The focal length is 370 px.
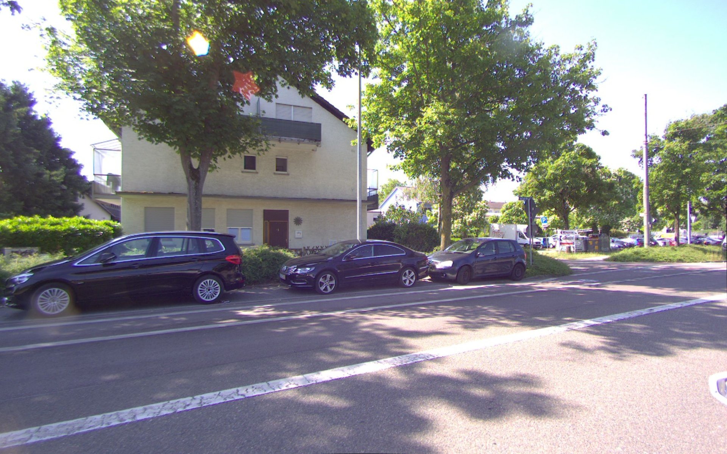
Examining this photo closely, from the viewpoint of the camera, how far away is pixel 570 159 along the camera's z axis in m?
29.3

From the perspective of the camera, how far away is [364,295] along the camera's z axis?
9.51 m

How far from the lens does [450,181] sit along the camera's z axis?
53.6 feet

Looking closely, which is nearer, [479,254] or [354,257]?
[354,257]

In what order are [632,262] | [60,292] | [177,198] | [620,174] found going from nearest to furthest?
[60,292], [177,198], [632,262], [620,174]

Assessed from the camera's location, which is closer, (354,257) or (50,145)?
(354,257)

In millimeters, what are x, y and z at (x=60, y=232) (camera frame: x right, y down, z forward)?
(-10149, 84, 12374)

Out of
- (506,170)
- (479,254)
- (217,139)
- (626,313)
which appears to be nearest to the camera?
(626,313)

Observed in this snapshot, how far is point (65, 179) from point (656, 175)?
5430 centimetres

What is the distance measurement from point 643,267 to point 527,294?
1124 centimetres

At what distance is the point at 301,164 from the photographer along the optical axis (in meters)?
20.0

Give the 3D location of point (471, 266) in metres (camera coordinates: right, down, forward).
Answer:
(3.54, 1.18, 12.57)

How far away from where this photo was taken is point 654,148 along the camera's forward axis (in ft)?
89.5

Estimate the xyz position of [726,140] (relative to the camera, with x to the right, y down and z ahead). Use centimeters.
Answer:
(2862, -678, 2958)

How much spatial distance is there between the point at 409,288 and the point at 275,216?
10.8 metres

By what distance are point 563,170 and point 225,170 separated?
25.2m

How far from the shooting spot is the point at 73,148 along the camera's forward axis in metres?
39.6

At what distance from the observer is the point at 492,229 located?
5144cm

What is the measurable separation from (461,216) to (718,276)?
3441 cm

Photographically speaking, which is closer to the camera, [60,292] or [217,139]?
[60,292]

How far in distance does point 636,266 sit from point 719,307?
11193 millimetres

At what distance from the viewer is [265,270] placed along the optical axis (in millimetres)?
11585

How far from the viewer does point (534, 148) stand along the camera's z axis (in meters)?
14.5
